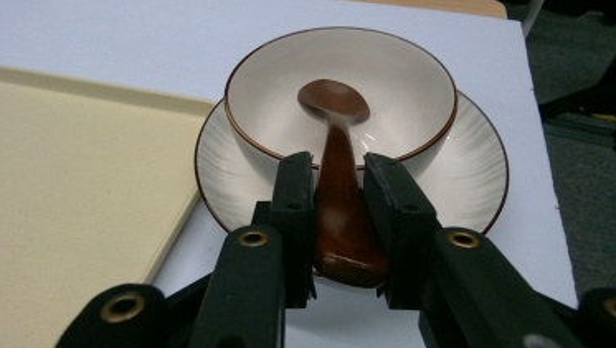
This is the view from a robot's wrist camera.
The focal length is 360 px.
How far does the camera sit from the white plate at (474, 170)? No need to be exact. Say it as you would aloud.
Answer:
two hundred twelve millimetres
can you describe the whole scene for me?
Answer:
a black two-fingered gripper holds a glossy brown spoon with its head over a white, brown-rimmed bowl. the bowl rests on a matching plate on a white tabletop, with a cream-colored tray to the left. dark carpet is visible off to the right.
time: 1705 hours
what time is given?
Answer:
the time given is 1705 hours.
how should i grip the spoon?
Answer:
gently but firmly by the handle
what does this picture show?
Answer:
a black robot gripper is holding a brown wooden-looking spoon over a white bowl with a brown rim that sits on a matching plate.
